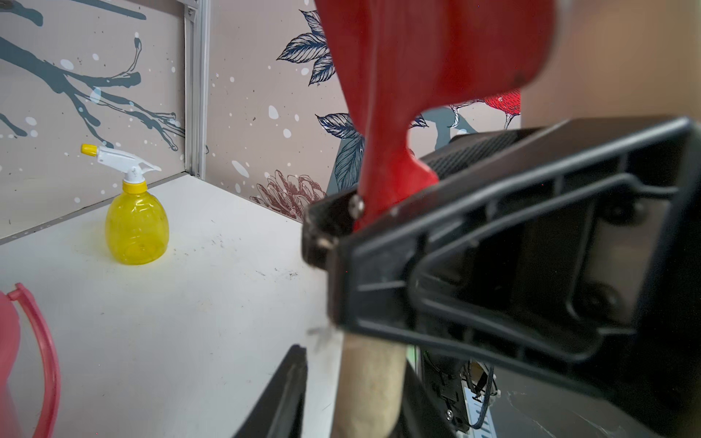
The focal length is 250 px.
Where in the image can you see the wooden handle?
(368,379)

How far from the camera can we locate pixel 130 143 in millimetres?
612

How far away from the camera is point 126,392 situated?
0.972 ft

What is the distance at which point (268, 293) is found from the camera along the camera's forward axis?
0.48m

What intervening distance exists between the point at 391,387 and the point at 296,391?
32 mm

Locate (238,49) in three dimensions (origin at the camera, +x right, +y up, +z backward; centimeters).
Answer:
(-27.7, 39.6, -63.2)

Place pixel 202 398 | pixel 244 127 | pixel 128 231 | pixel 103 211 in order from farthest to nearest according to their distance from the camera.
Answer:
pixel 244 127
pixel 103 211
pixel 128 231
pixel 202 398

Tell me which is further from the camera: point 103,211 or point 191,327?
point 103,211

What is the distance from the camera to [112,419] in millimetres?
274

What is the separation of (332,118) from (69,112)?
53.4 cm

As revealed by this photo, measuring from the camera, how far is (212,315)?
408 mm

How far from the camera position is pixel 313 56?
0.60 m

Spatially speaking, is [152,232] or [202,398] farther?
[152,232]

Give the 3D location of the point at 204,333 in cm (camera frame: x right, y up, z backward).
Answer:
(-21.8, -17.3, -38.0)

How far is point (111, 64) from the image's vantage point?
1.705ft

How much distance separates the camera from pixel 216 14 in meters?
0.61

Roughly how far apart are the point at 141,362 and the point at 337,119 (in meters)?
0.58

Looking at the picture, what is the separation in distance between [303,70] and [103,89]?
16.88 inches
